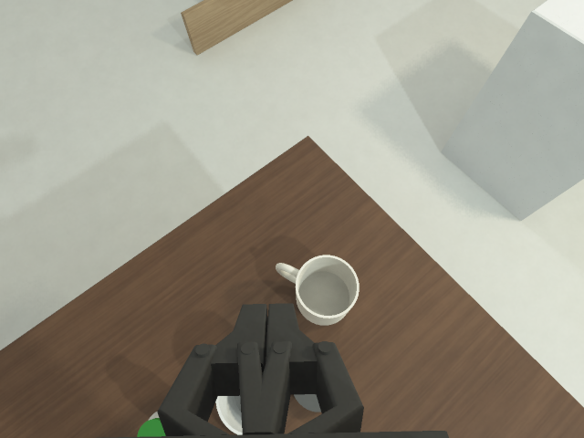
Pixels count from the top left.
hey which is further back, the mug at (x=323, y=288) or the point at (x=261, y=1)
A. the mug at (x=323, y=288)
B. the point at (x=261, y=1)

B.

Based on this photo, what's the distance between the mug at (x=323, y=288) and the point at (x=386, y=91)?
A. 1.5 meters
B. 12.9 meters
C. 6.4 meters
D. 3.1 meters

A.

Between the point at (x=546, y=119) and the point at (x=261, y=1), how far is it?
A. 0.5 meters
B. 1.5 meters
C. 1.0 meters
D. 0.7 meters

B.

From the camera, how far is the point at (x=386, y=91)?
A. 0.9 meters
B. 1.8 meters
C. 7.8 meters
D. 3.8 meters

B.

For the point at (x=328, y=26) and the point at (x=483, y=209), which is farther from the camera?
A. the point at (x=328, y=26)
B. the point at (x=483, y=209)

A.

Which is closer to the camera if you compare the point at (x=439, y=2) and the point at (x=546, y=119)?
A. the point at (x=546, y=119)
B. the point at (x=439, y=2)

A.

